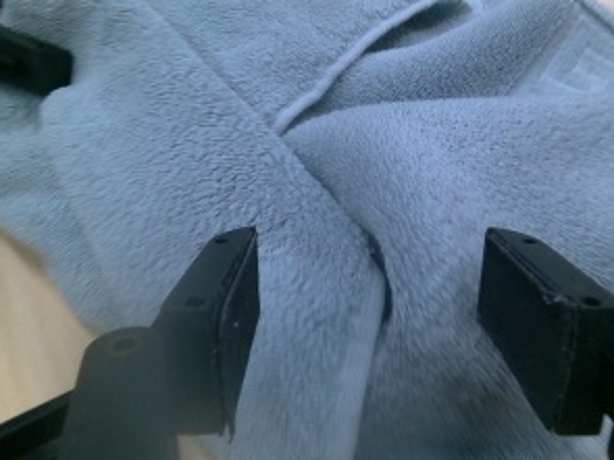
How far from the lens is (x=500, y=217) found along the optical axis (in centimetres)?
12.3

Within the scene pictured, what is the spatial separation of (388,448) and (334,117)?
4.07 inches

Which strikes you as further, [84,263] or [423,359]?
[84,263]

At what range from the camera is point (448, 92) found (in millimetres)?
179

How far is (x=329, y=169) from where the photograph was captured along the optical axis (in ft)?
0.468

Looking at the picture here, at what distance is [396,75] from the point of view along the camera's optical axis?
0.588 feet

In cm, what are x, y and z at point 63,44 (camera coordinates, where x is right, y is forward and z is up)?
(-10.7, 20.5, 8.2)

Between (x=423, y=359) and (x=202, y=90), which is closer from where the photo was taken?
(x=423, y=359)

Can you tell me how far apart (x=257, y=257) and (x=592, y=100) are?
0.130m

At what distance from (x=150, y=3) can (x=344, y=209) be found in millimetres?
147

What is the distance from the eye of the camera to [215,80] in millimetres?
166

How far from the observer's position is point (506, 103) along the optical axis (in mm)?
151

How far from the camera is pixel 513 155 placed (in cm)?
13.7

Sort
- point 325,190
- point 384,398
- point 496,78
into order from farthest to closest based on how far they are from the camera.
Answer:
point 496,78, point 325,190, point 384,398

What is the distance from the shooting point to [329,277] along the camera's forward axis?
0.116 meters

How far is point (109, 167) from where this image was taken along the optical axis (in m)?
0.166

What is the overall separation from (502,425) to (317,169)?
90 mm

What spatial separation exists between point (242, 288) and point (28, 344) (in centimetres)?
14.6

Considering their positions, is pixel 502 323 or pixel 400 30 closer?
pixel 502 323

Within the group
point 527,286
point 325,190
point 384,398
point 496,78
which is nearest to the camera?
point 527,286

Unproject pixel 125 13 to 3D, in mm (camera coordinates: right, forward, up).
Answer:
(-75, 191, 90)

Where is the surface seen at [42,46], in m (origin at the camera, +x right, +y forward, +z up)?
(-0.112, 0.198, 0.078)
